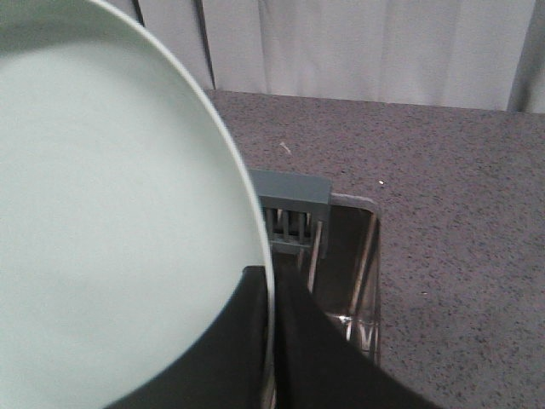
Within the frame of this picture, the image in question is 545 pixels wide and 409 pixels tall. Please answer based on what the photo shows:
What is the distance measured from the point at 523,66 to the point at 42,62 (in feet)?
1.629

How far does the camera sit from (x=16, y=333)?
159 millimetres

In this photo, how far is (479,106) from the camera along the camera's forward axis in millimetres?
505

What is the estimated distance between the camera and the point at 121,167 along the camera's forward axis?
0.143 meters

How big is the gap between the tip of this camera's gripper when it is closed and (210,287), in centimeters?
2.5

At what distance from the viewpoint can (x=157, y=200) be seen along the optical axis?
140 mm

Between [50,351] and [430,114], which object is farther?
[430,114]

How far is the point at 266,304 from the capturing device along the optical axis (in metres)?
0.101

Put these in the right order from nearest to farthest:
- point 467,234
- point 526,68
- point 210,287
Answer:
point 210,287 < point 467,234 < point 526,68

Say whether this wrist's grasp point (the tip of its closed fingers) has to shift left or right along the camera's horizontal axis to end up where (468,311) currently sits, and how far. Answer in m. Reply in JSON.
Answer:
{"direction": "right", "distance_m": 0.145}

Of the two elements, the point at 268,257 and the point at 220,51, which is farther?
the point at 220,51

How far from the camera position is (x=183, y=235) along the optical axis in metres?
0.138

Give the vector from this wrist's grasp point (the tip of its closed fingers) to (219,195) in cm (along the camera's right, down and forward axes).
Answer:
(-1.6, -2.8, 1.2)

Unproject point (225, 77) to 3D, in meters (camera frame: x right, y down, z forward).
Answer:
(-0.057, -0.142, 0.554)

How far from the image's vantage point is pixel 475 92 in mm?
495

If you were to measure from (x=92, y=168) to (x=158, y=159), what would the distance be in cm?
2.6

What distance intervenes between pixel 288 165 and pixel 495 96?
25.7cm

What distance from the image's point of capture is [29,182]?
0.503ft

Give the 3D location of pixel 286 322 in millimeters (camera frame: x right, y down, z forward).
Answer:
(4, 28, 88)

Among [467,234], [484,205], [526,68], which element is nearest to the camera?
[467,234]

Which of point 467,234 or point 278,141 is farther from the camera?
point 278,141

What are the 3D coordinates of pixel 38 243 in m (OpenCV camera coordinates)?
(-0.083, 0.020, 0.154)

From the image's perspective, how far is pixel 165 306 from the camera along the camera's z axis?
0.467 ft

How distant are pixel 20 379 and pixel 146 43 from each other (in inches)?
5.07

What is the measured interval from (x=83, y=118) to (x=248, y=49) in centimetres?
40.5

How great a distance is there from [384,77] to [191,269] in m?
0.436

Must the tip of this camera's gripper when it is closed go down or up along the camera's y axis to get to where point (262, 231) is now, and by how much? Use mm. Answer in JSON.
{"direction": "up", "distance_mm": 18}
